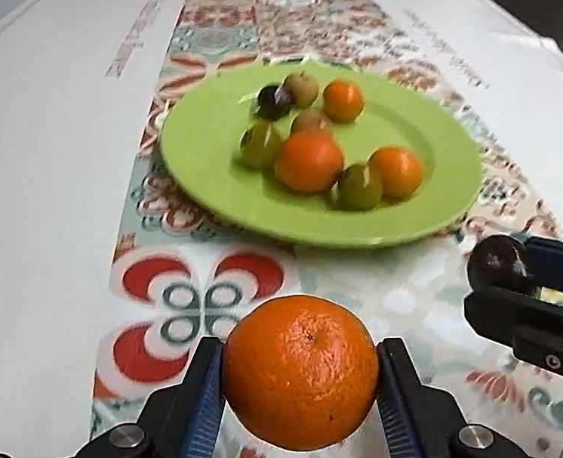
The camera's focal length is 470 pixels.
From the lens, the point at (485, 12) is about 725 mm away.
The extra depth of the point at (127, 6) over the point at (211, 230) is 321 mm.
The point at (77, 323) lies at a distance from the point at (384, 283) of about 158 mm.
